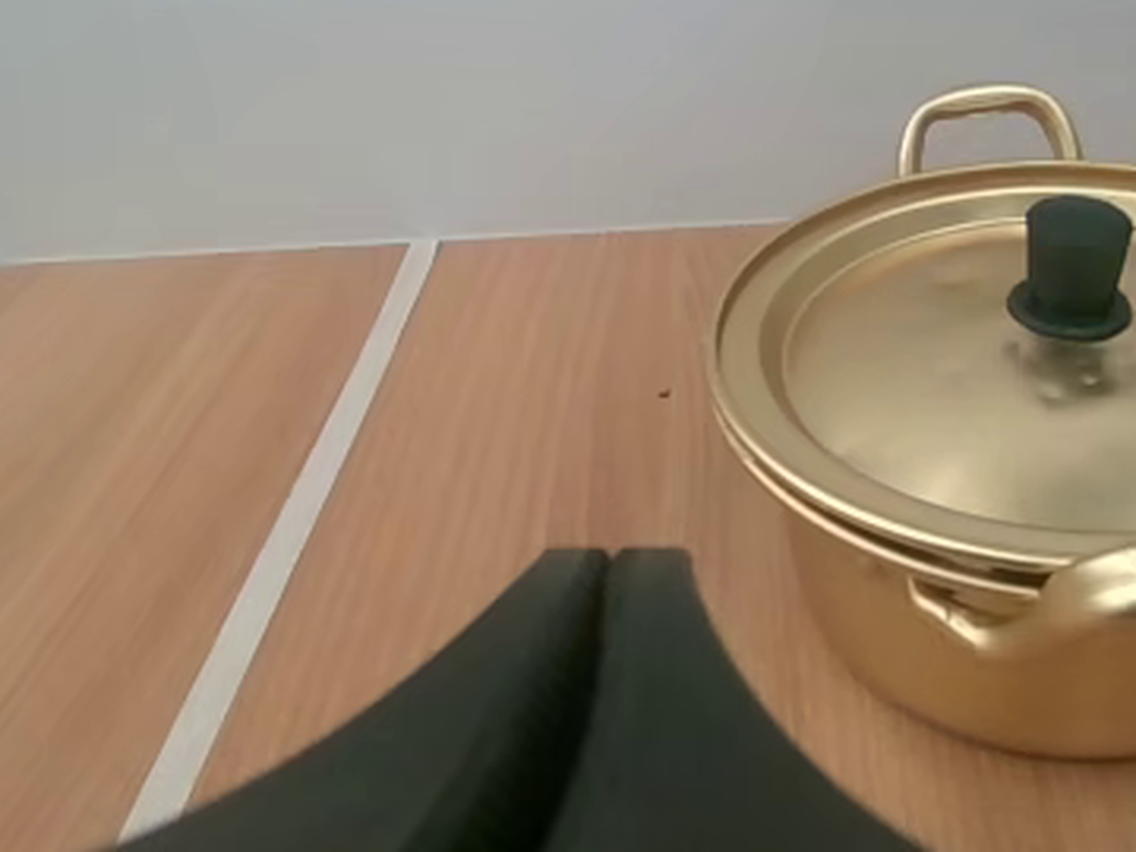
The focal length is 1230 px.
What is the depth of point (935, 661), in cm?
24.9
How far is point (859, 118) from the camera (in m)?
0.476
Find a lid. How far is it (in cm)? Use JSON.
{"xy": [1042, 361], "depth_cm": 26.6}
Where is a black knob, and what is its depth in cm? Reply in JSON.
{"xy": [1077, 235], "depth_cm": 26.5}
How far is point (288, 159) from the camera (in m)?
0.489
